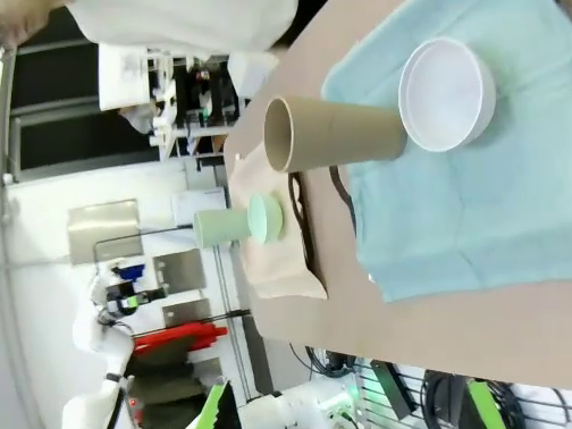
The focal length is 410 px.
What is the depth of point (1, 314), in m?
3.103
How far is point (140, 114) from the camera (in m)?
3.101
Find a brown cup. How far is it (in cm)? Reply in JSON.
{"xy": [331, 133], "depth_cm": 42.3}
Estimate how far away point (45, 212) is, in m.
3.562
